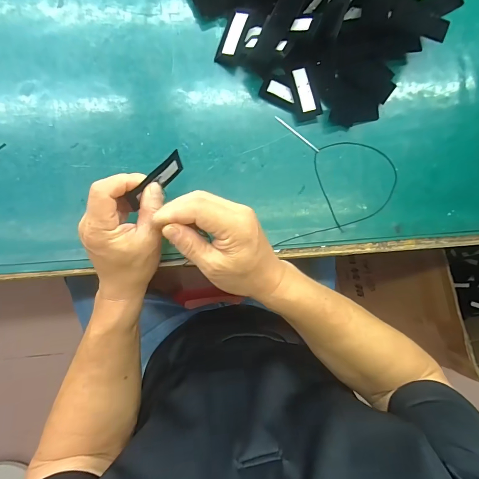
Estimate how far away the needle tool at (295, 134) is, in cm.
41.6
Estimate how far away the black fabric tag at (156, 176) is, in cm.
32.9
